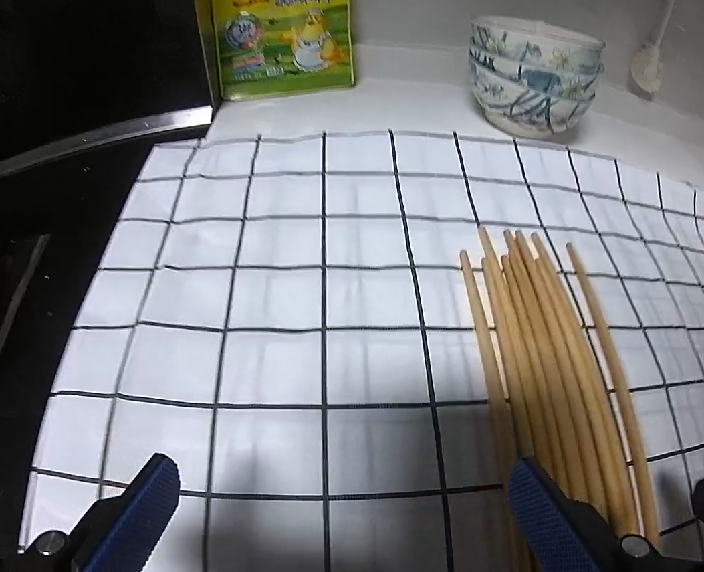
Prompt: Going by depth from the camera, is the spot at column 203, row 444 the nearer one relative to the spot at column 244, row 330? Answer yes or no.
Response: Yes

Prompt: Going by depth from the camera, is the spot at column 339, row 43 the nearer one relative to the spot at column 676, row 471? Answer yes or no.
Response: No

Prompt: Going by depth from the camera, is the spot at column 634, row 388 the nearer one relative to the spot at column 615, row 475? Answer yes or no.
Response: No

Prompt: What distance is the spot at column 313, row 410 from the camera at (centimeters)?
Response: About 16.5 centimetres

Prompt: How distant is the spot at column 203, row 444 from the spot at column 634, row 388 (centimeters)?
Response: About 21.5 centimetres

